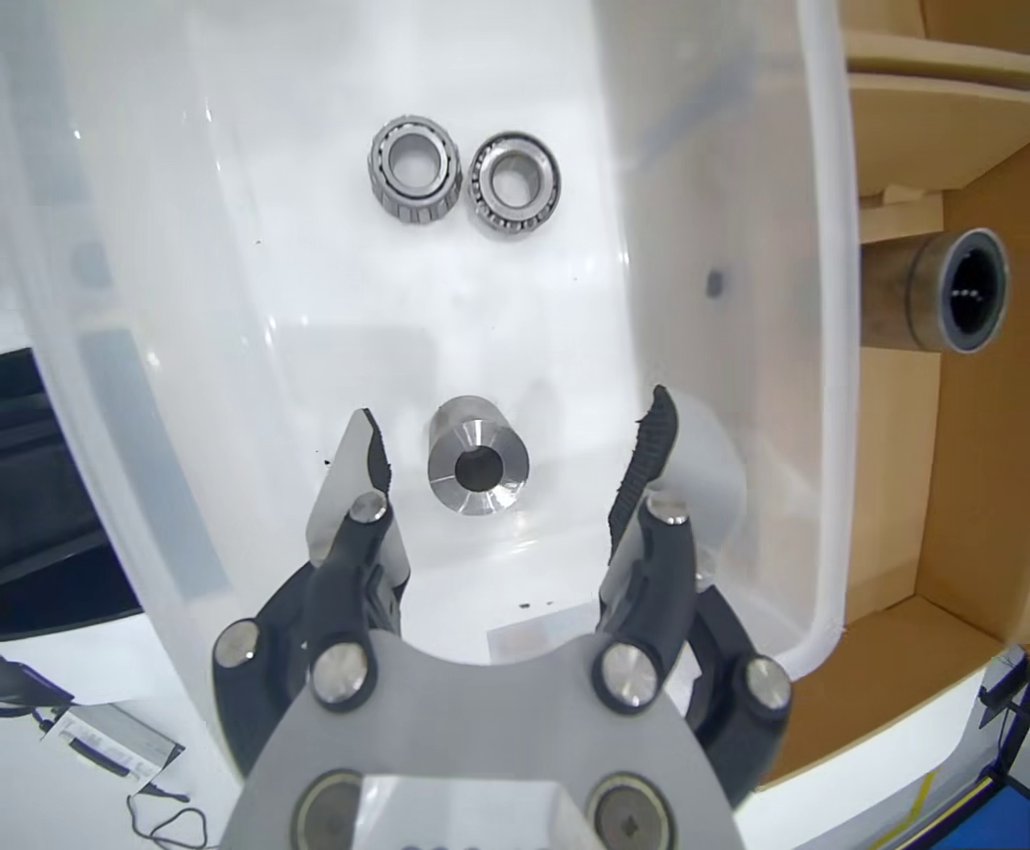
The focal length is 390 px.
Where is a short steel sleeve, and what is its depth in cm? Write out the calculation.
Position in the image: (478, 468)
Edges: (429, 455), (528, 455)
Apparent span = 528 - 429 = 99 px
Actual span ≈ 3.6 cm
Depth = focal length * actual span / apparent span = 390 * 3.6 / 99 = 14.2 cm
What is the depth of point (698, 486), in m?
0.085
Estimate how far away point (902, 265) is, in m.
0.144
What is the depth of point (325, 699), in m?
0.053
